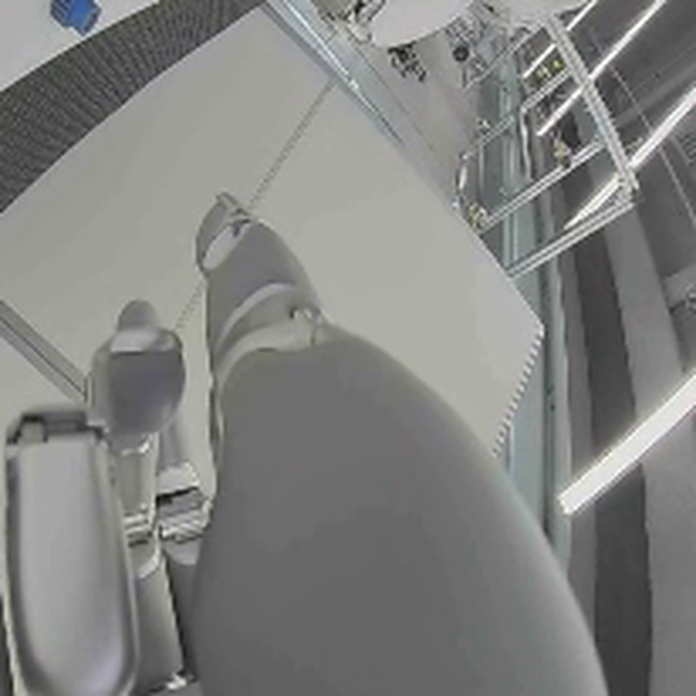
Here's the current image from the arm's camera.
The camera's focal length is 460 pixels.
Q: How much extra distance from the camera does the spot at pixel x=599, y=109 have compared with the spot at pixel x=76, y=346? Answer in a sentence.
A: Along the optical axis, the spot at pixel x=599, y=109 is offset behind the spot at pixel x=76, y=346 by 263 mm.
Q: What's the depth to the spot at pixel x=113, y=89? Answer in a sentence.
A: Seen from the camera, the spot at pixel x=113, y=89 lies at a depth of 344 mm.
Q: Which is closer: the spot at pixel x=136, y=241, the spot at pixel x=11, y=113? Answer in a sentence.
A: Looking at the spot at pixel x=136, y=241 and the spot at pixel x=11, y=113, what sits nearer the lens is the spot at pixel x=11, y=113.
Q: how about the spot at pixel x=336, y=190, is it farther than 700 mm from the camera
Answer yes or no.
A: Yes.
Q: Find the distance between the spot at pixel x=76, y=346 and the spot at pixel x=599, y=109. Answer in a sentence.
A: The actual distance between the spot at pixel x=76, y=346 and the spot at pixel x=599, y=109 is close to 1480 mm.
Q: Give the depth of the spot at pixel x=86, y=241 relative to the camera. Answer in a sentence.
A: Relative to the camera, the spot at pixel x=86, y=241 sits at a depth of 922 mm.
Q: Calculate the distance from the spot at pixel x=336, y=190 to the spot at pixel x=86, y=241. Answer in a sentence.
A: The distance from the spot at pixel x=336, y=190 to the spot at pixel x=86, y=241 is 640 mm.
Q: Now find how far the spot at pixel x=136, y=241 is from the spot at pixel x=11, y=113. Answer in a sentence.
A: The spot at pixel x=11, y=113 and the spot at pixel x=136, y=241 are 827 mm apart.
